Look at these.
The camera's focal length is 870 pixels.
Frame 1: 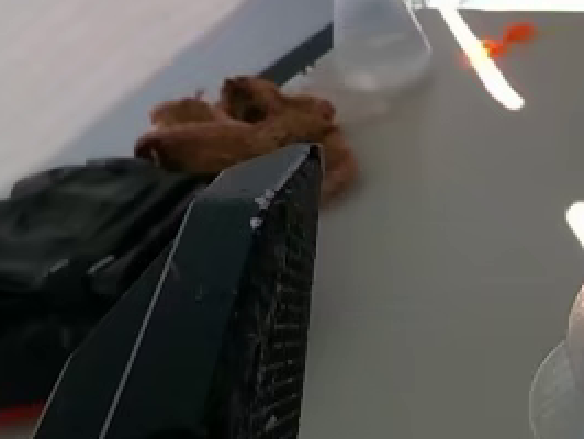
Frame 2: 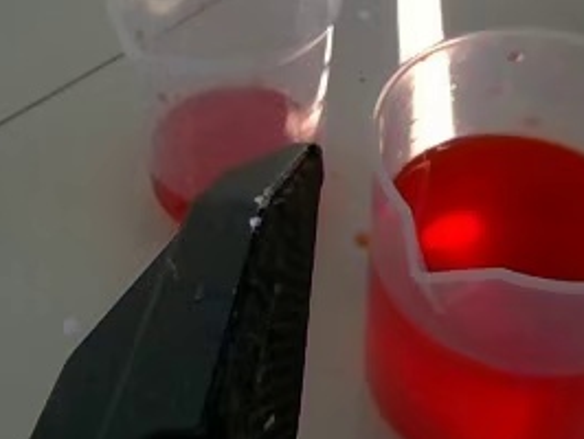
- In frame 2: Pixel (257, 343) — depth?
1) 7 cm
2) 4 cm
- 1) 7 cm
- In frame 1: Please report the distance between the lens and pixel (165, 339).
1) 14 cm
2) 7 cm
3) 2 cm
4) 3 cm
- 2) 7 cm
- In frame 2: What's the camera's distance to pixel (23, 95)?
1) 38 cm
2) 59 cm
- 1) 38 cm
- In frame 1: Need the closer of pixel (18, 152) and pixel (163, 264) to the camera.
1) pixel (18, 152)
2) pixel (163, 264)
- 2) pixel (163, 264)
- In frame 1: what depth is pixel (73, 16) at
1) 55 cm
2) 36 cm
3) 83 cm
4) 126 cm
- 3) 83 cm
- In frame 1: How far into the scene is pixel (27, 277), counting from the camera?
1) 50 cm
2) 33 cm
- 1) 50 cm
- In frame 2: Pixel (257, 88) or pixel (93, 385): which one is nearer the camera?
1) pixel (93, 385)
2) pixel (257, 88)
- 1) pixel (93, 385)
